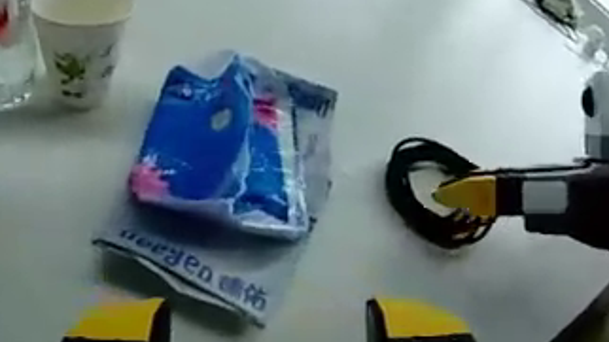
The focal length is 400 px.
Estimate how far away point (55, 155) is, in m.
0.24
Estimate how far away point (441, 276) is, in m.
0.26
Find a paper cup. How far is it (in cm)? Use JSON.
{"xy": [91, 46], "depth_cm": 23.7}
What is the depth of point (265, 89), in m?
0.32
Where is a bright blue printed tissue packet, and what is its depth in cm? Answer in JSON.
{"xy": [222, 159], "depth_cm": 24.0}
